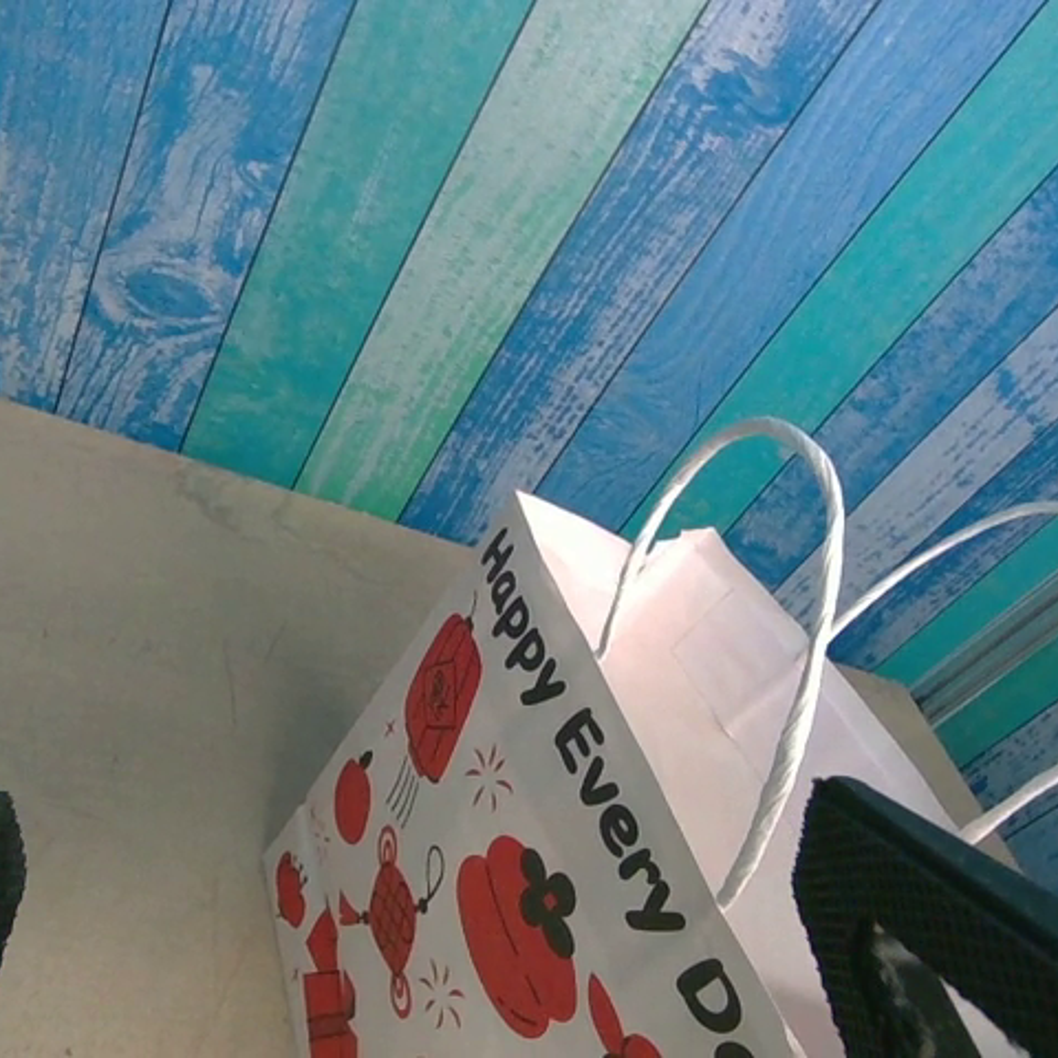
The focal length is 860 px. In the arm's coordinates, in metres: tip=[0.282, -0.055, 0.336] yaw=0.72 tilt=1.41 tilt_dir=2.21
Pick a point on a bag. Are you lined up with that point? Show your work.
Bag: at (503, 849)
Spot straight below the gripper: below the image
Offset right in the image ≈ 0.094 m
Offset up in the image ≈ 0.096 m
Image right, in the arm's axes = (cos(yaw), sin(yaw)) = (cos(0.72), sin(0.72)) = (0.752, 0.659)
Image up, in the arm's axes = (-sin(yaw), cos(yaw)) = (-0.659, 0.752)
Move = offset right · image right + offset up · image up = 0.094 · (0.752, 0.659) + 0.096 · (-0.659, 0.752) = (0.007, 0.134) m
New position = tip + move = (0.282, -0.055) + (0.007, 0.134) = (0.289, 0.079) m
Length of the move = √(0.007² + 0.134²) = 0.134 m
Lined up (within 0.02 m)? 0.134 ≥ 0.02, so no
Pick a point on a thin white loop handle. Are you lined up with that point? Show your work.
Thin white loop handle: at (759, 836)
Spot straight below the gripper: below the image
Offset right in the image ≈ 0.104 m
Offset up in the image ≈ 0.051 m
Image right, in the arm's axes = (cos(yaw), sin(yaw)) = (cos(0.72), sin(0.72)) = (0.752, 0.659)
Image up, in the arm's axes = (-sin(yaw), cos(yaw)) = (-0.659, 0.752)
Move = offset right · image right + offset up · image up = 0.104 · (0.752, 0.659) + 0.051 · (-0.659, 0.752) = (0.045, 0.107) m
New position = tip + move = (0.282, -0.055) + (0.045, 0.107) = (0.327, 0.052) m
Length of the move = √(0.045² + 0.107²) = 0.116 m
Lined up (within 0.02 m)? 0.116 ≥ 0.02, so no
